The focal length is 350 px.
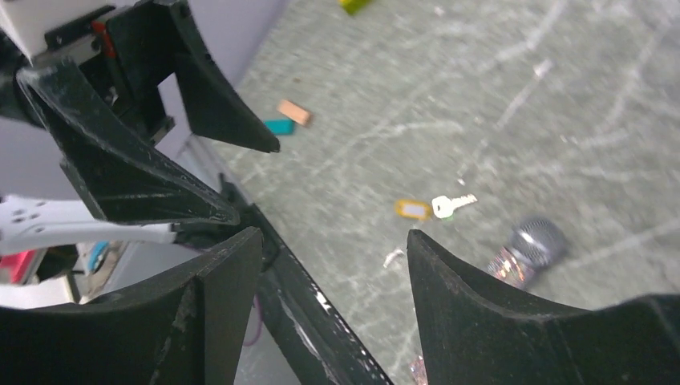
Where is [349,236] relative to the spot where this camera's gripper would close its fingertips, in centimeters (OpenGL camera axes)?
(1.0, -4.9, -37.4)

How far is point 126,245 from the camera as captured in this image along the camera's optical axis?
2.877 feet

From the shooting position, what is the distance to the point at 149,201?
21.1 cm

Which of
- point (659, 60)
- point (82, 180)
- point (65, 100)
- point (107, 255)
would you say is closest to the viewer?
point (65, 100)

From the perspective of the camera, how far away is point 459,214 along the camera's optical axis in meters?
0.439

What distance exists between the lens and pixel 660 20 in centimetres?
36.2

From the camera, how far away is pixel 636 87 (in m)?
0.362

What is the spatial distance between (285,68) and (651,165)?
0.574 metres

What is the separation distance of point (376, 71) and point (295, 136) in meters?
0.181

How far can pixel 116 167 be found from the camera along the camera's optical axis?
193 mm

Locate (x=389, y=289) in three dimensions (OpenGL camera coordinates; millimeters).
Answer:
(59, -135, -473)

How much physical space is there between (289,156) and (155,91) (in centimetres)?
38.9

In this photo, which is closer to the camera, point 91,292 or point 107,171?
point 107,171

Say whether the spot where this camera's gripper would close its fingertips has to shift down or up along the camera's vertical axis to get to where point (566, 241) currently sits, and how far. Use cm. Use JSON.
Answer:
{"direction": "down", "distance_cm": 3.6}

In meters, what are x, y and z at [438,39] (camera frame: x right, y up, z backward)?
(0.133, 0.218, -0.499)

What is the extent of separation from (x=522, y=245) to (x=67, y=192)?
806mm

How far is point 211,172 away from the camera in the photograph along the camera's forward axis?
0.736 metres

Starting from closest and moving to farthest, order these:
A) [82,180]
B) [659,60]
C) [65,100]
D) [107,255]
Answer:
1. [65,100]
2. [82,180]
3. [659,60]
4. [107,255]

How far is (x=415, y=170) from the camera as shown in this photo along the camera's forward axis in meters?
0.483

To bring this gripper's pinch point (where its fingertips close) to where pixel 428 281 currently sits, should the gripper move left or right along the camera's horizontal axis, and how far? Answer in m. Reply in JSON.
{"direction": "right", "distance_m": 0.031}

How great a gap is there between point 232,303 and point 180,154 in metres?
0.792

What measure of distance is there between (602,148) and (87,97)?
44.8 cm

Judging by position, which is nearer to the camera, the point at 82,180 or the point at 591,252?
the point at 82,180

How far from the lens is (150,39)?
0.217m

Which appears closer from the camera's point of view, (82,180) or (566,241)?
(82,180)

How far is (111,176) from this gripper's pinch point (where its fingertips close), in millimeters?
137

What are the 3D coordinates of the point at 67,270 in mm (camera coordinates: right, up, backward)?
(-1104, -316, -1364)
